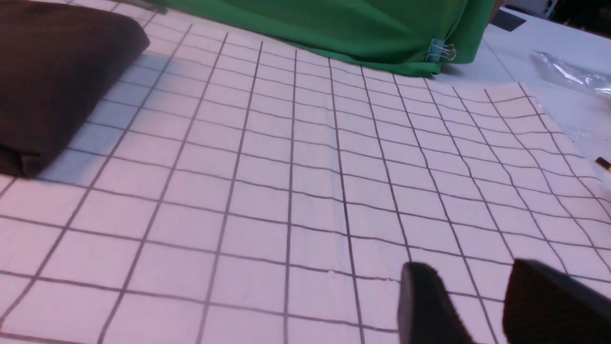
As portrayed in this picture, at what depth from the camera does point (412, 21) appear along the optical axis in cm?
56.1

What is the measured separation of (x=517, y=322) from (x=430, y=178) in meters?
0.30

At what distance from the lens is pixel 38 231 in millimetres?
248

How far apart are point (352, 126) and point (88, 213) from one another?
0.826 feet

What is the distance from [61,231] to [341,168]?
0.21 meters

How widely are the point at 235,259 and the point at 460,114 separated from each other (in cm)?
35.7

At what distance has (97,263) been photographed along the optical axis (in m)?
0.24

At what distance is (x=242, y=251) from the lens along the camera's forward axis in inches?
10.81

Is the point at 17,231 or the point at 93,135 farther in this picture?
the point at 93,135

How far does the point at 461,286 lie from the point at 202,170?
0.668 ft

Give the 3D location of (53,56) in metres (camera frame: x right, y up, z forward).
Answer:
(-0.198, 0.094, 0.331)

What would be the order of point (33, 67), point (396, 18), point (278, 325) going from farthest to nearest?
point (396, 18) → point (33, 67) → point (278, 325)

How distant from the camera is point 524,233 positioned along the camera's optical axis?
366 mm

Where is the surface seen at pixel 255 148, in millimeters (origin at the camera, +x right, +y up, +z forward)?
(-50, 26, 361)

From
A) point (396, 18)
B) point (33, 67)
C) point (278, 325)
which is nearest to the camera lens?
point (278, 325)

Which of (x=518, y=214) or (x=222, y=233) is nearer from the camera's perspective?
(x=222, y=233)

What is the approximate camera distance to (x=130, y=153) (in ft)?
1.04

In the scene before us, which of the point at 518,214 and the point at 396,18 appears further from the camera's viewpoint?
the point at 396,18

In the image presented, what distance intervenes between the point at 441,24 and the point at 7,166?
501 mm

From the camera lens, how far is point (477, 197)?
390 millimetres

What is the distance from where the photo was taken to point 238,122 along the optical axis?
385 millimetres

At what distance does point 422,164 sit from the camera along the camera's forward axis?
16.13 inches

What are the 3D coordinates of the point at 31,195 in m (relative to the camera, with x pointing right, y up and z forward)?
(-0.173, -0.010, 0.266)
